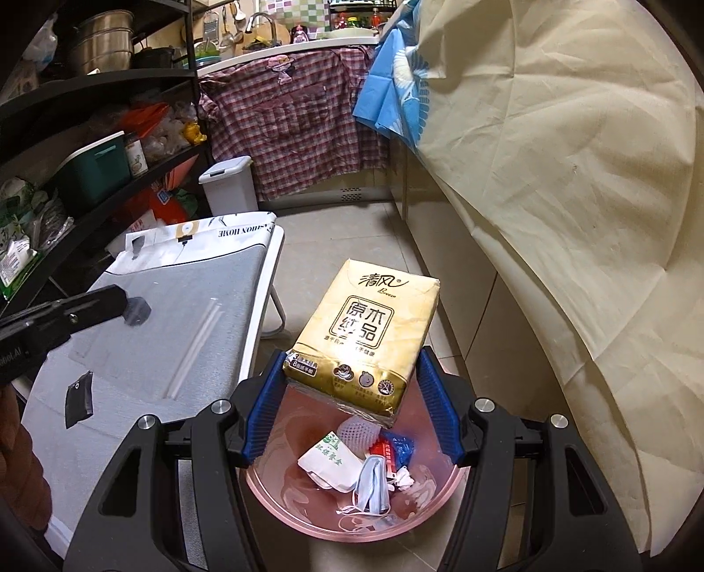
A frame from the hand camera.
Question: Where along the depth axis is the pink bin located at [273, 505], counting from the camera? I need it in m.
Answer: 0.186

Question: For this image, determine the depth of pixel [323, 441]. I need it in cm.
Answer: 38.4

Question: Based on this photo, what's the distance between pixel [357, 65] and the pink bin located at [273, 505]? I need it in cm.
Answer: 128.2

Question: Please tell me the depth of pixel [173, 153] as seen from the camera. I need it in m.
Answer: 0.829

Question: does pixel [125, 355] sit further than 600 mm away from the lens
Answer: no

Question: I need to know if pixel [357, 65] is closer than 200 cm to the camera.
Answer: yes

